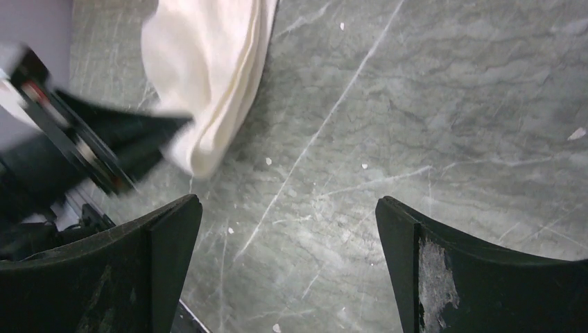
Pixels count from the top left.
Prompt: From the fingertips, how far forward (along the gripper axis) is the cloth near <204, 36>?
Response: Looks like 198 mm.

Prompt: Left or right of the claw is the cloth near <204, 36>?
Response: The answer is left.

